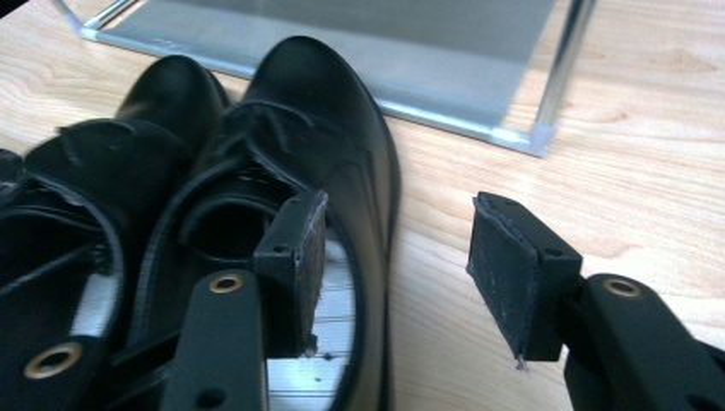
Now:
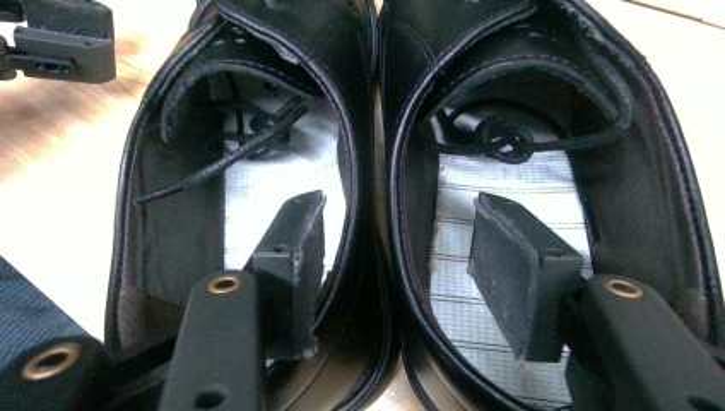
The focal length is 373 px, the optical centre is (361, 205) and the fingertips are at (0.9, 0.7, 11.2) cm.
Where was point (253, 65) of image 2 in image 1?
[46, 209]
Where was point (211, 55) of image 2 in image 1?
[18, 202]
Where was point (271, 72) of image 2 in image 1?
[60, 213]
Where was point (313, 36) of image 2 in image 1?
[99, 184]
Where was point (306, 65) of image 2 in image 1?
[89, 207]
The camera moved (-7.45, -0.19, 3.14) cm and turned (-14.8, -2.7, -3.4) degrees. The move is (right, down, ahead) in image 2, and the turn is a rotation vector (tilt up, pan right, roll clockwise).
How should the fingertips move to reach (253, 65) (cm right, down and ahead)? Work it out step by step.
Match in image 1: (46, 209)
Lens distortion: small
With the camera's turn undone = (46, 209) rotated by (14.8, 2.7, 3.4) degrees = (67, 94)
Parallax in x = 67 - 253 = -186 px
Pixels from centre = 67 - 361 = -294 px
Depth = (focal length * move right - pixels from centre * move ahead) / parallax = (373 * (-7.45) - (-294) * 3.14) / (-186) = (-2778.85 - (-923.16)) / (-186) = -1855.69 / (-186) = 10.0 cm
Right of the camera = (x - centre x) * depth / focal length = (253 - 361) * 10.0 / 373 = -2.9 cm
Down from the camera = (y - centre y) * depth / focal length = (65 - 205) * 10.0 / 373 = -3.8 cm
From the fingertips = (right, down, depth) - fingertips = (-2.9, -3.8, 10.0) - (0.9, 0.7, 11.2) = (-3.8, -4.5, -1.2) cm
Between the fingers? no
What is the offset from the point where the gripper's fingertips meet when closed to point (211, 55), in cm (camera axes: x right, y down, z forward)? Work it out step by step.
Match in image 1: (18, 202)
Lens distortion: small
With the camera's turn undone = (18, 202) rotated by (14.8, 2.7, 3.4) degrees = (39, 85)
Parallax in x = 39 - 211 = -172 px
Pixels from centre = 39 - 361 = -322 px
Depth = (focal length * move right - pixels from centre * move ahead) / parallax = (373 * (-7.45) - (-322) * 3.14) / (-172) = (-2778.85 - (-1011.08)) / (-172) = -1767.77 / (-172) = 10.3 cm
Right of the camera = (x - centre x) * depth / focal length = (211 - 361) * 10.3 / 373 = -4.1 cm
Down from the camera = (y - centre y) * depth / focal length = (55 - 205) * 10.3 / 373 = -4.1 cm
From the fingertips = (right, down, depth) - fingertips = (-4.1, -4.1, 10.3) - (0.9, 0.7, 11.2) = (-5.0, -4.8, -0.9) cm
Between the fingers? no
